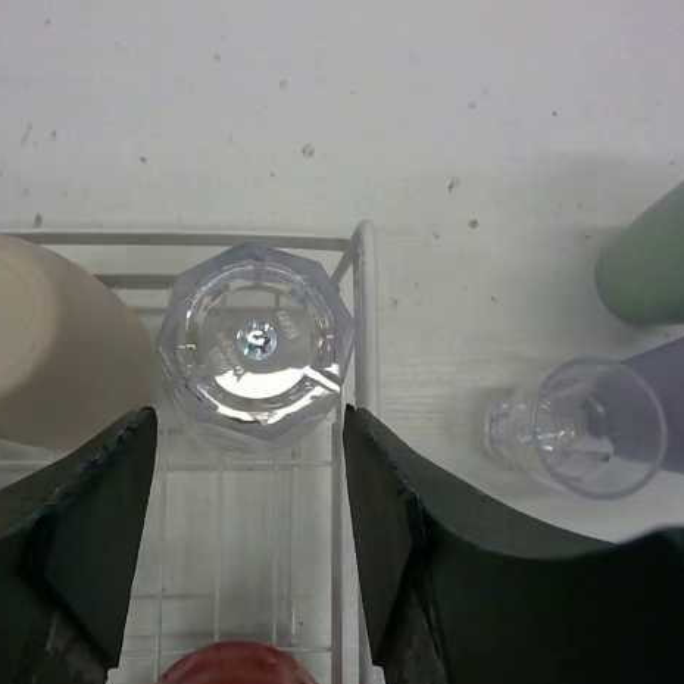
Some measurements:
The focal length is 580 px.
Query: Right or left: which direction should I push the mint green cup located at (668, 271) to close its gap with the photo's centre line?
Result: left
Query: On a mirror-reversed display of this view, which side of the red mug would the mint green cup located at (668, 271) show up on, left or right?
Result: left
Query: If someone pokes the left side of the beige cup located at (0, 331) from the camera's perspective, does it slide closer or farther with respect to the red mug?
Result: closer
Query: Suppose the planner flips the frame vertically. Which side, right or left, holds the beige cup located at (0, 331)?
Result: left
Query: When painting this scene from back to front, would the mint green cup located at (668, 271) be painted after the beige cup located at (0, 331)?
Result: no
